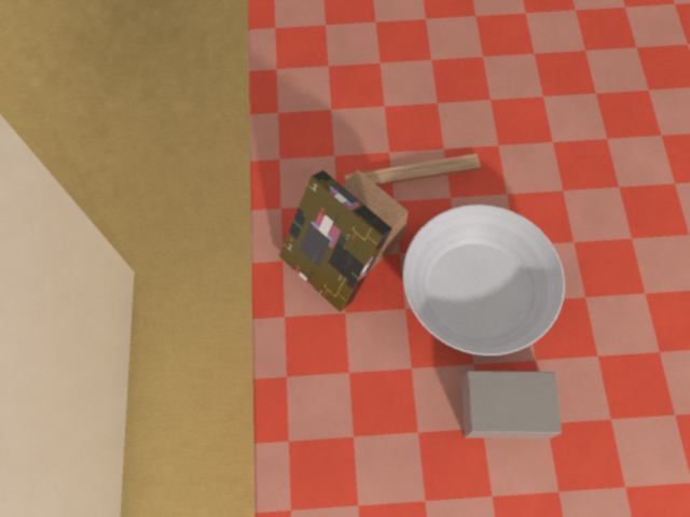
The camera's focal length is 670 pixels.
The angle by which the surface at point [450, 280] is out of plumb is 90°.
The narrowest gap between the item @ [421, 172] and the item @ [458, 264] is 5.3 centimetres.
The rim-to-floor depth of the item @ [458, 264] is 2.6 centimetres.
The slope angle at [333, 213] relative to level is 61°.
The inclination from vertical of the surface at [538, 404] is 90°.
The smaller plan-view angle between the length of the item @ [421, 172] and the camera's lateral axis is 10°.
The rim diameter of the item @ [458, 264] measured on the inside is 11.3 centimetres.
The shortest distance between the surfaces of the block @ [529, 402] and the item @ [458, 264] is 1.1 centimetres.
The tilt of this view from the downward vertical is 22°.
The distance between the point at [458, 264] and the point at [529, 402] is 11.7 centimetres.
